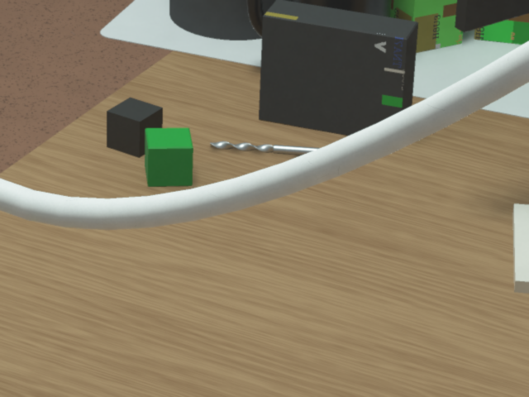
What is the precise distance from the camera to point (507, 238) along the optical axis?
1.248 m

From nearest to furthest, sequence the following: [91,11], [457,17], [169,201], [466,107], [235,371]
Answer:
[466,107]
[169,201]
[235,371]
[457,17]
[91,11]

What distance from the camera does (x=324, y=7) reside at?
1.350m

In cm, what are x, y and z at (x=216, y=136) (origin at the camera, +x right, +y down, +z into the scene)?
(-2.9, -3.8, 134.8)

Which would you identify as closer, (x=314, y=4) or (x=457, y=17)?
(x=457, y=17)

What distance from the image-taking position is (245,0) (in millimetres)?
1463

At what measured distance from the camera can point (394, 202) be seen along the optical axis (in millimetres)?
1281

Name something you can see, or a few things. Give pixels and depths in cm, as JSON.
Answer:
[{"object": "box", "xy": [334, 67], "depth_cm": 133.7}]

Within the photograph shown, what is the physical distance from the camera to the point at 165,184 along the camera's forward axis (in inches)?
50.63

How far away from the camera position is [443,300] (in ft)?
3.884

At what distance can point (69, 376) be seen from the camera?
1103mm

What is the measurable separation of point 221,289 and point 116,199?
25.5 centimetres

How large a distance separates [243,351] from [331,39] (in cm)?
26.9

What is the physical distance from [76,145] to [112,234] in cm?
11.3

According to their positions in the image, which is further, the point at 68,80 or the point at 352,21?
the point at 68,80

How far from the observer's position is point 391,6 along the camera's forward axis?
1.474 metres

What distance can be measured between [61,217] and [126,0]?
8.445ft

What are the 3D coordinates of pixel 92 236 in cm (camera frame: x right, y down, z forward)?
(-9.6, 2.1, 123.2)
